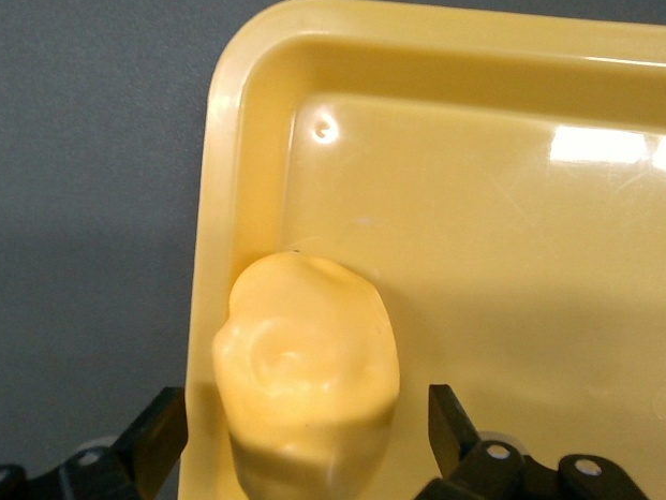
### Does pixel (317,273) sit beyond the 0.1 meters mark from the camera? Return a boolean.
True

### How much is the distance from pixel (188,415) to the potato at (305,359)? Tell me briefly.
Pixel (188,415) and the potato at (305,359) are 0.065 meters apart.

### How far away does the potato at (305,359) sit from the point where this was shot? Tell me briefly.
From the viewpoint of this photo, the potato at (305,359) is 0.125 meters away.

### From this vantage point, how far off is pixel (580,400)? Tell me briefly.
From the viewpoint of this photo, pixel (580,400) is 0.172 meters away.

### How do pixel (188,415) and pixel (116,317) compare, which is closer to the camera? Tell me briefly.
From the camera's viewpoint, the closer of pixel (188,415) and pixel (116,317) is pixel (188,415).

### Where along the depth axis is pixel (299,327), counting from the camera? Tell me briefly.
Looking through the camera, pixel (299,327) is about 0.127 meters away.

